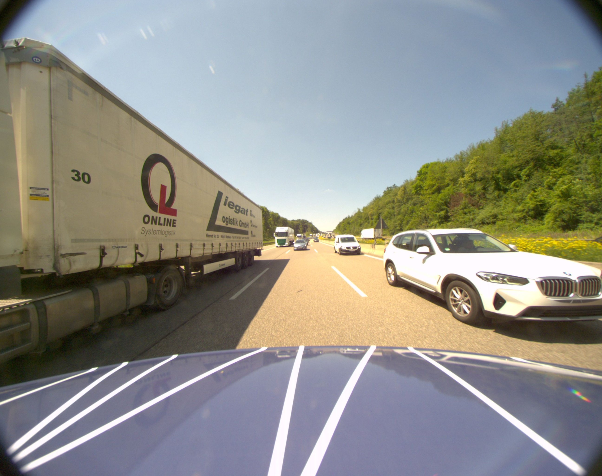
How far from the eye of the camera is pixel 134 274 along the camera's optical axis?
17.1ft

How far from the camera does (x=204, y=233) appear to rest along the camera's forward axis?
663 centimetres

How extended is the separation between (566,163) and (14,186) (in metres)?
58.5

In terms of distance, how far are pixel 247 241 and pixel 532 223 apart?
42.6m

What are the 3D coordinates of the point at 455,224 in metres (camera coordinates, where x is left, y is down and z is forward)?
(-33.07, -3.33, 45.54)

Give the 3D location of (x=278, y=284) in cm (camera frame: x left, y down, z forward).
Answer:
(89, 163, 780)

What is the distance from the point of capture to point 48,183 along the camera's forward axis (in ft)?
8.75

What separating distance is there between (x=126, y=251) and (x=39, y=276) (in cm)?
115

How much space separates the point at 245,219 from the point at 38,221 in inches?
344

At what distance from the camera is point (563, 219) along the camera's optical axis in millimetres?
25855

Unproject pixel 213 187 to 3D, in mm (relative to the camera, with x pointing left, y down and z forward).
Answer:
(3131, -1876, 7487)

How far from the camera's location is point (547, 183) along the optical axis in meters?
31.9

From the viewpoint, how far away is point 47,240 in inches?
103

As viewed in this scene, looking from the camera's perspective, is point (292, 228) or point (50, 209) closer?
point (50, 209)

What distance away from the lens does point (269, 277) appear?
9456 millimetres

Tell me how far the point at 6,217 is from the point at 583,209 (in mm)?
40707

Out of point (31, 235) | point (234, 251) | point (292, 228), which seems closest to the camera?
point (31, 235)

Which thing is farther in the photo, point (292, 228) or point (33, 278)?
point (292, 228)

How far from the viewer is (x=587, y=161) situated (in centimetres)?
2942

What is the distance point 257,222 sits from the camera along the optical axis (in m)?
14.4

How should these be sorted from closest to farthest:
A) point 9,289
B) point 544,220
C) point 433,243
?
point 9,289 → point 433,243 → point 544,220

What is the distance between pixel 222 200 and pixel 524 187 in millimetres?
51567

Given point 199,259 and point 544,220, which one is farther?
point 544,220
